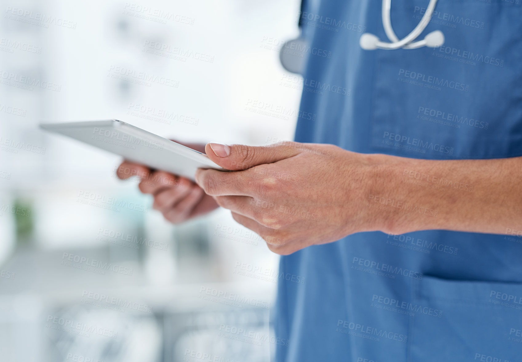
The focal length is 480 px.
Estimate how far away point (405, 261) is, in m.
0.474
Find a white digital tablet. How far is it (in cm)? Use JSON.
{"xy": [137, 146], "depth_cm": 41.4}
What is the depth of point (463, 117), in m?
0.448
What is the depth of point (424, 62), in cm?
46.7
